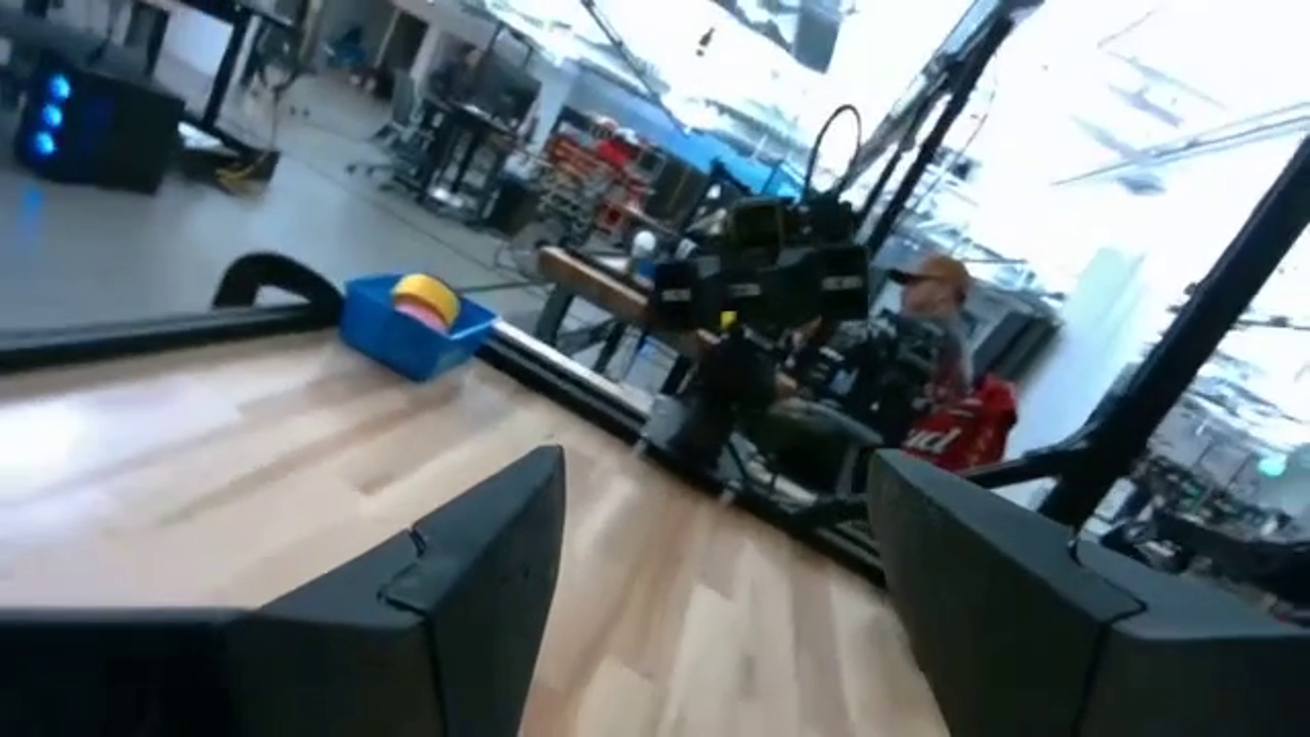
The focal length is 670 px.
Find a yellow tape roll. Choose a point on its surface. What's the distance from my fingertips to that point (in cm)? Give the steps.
Where the fingertips would meet: pixel (720, 489), depth ≈ 11.0 cm
Yellow tape roll: pixel (420, 287), depth ≈ 64.0 cm
Forward = object depth - fingertip depth = 64.0 - 11.0 = 53.0 cm
Right of the fingertips ≈ -24.1 cm
Down from the fingertips ≈ -10.2 cm
Straight-line distance = √(forward² + right² + down²) = √(53.0² + (-24.1)² + (-10.2)²) = 59.1 cm
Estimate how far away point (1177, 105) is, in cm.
395.9
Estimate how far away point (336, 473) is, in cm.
42.6
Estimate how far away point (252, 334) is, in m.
0.534
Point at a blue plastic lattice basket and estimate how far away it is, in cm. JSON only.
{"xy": [420, 351], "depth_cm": 61.7}
